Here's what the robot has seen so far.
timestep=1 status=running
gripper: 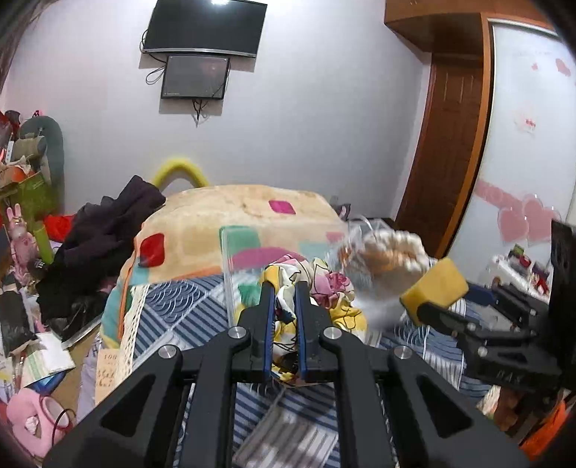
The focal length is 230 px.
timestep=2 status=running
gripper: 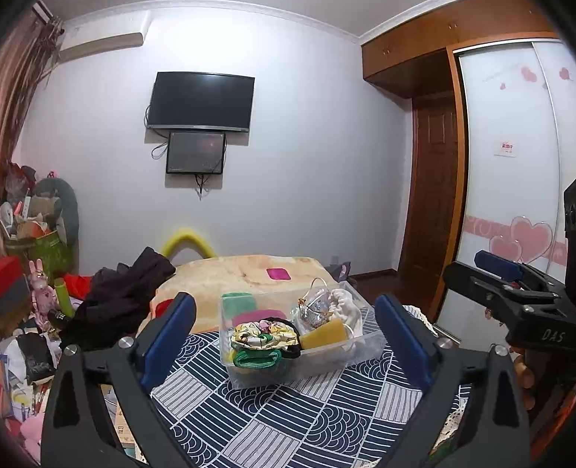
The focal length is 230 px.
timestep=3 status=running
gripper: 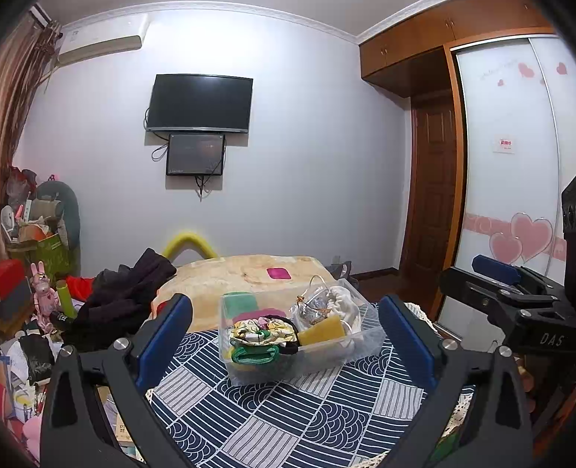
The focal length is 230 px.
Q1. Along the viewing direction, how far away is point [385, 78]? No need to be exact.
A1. 5 ft

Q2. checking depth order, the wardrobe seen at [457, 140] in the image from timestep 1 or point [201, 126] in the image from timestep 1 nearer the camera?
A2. Point [201, 126] in the image from timestep 1

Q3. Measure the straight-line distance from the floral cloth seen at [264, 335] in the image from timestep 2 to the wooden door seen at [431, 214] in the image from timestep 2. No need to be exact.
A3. 7 ft

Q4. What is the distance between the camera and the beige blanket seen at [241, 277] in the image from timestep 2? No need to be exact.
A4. 3 ft

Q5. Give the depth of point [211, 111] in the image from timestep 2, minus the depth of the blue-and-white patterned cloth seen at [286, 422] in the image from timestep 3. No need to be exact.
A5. 4 ft

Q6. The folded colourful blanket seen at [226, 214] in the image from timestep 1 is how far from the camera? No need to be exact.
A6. 2 ft

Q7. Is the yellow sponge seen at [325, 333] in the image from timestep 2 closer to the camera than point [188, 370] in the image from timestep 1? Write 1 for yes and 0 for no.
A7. 0

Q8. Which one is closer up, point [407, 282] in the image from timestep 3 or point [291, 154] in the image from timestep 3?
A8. Point [291, 154] in the image from timestep 3

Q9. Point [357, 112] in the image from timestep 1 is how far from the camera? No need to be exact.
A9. 5 ft

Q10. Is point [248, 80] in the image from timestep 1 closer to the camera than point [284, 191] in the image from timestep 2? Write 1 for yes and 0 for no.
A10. 1

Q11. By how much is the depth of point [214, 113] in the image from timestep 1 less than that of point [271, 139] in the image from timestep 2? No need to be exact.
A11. 1 ft

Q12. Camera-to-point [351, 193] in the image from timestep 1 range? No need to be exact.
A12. 7 ft

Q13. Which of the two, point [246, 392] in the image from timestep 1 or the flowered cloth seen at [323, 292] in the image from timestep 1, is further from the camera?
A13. Point [246, 392] in the image from timestep 1

